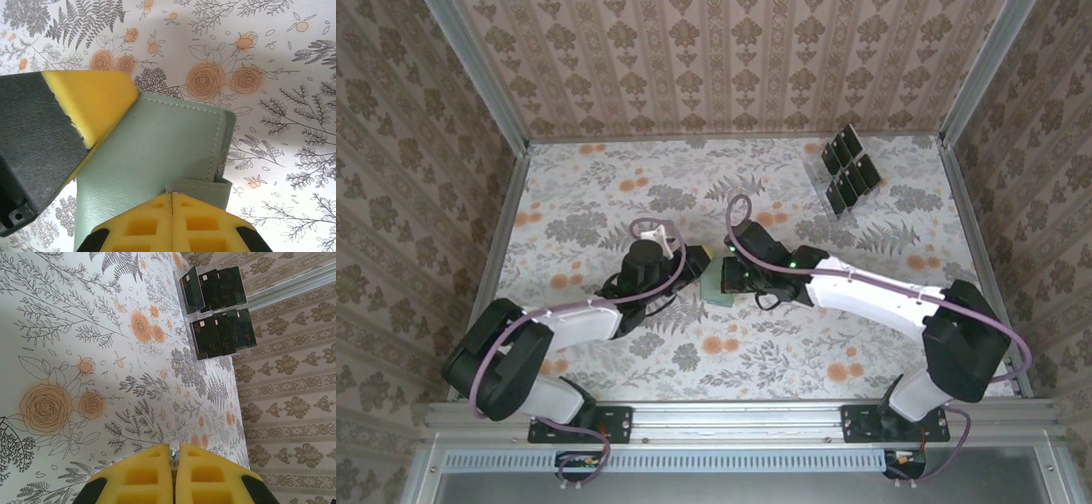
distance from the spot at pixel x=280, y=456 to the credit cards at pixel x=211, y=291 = 21 in
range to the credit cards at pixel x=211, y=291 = 17 in
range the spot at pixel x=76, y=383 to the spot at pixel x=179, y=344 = 9 in
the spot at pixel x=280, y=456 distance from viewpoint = 25 in
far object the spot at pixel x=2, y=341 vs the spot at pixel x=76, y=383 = the spot at pixel x=76, y=383
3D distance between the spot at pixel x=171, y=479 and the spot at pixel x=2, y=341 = 6 in
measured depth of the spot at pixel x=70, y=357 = 7 in
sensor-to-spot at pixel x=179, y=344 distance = 15 in
